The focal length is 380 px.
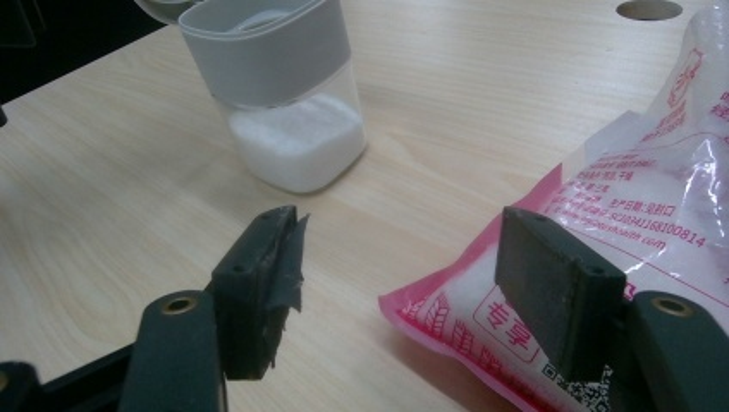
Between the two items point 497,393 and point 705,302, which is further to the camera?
point 497,393

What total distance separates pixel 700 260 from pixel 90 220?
1.057 feet

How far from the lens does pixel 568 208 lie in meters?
0.137

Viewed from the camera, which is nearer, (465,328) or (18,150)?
(465,328)

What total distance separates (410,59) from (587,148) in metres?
0.213

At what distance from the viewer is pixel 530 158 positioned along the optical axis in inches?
9.01

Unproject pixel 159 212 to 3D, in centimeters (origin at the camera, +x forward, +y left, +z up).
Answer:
(25.3, 13.9, -0.4)

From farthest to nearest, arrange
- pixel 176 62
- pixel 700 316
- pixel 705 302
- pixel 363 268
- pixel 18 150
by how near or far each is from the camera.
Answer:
pixel 176 62 > pixel 18 150 > pixel 363 268 > pixel 705 302 > pixel 700 316

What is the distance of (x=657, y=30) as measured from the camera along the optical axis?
0.999 feet

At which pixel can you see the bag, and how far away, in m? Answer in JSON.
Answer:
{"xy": [637, 224], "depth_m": 0.113}

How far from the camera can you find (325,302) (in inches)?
7.26

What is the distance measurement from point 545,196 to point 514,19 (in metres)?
0.278

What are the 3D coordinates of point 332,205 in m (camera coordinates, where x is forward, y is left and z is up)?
(0.229, 0.019, 0.000)

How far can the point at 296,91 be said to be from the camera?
0.189m

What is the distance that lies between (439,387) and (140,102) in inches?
14.91

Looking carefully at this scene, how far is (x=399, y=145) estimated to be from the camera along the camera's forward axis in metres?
0.258

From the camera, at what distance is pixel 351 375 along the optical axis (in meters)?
0.159

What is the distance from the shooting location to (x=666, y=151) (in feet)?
0.405
